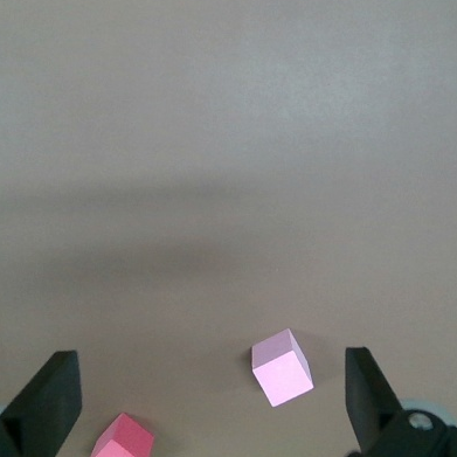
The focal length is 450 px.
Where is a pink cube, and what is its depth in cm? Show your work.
Pixel: (281, 369)
Edges: (266, 340), (295, 396)
Span in the image = √((295 - 266)² + (396 - 340)²) = 63 px
Real span ≈ 8.0 cm
Distance = focal length · real span / span in the image = 450 · 8.0 / 63 = 57.1 cm
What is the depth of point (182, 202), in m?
0.609
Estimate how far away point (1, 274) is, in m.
0.624
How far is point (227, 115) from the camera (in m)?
0.593
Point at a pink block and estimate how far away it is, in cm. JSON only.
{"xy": [125, 444], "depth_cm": 60.4}
